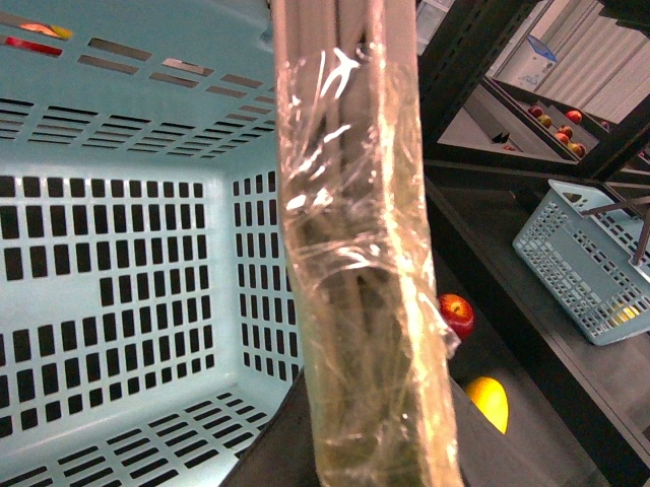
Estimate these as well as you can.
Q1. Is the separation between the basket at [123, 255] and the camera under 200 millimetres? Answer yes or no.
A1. No.

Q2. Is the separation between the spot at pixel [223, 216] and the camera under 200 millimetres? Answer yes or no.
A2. No.

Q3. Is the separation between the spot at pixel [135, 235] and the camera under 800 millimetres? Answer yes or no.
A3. Yes.

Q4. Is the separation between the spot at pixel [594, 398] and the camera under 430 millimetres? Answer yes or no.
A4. No.

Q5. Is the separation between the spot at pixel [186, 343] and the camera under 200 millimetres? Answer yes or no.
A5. No.

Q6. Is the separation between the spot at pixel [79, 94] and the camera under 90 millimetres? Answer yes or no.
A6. No.

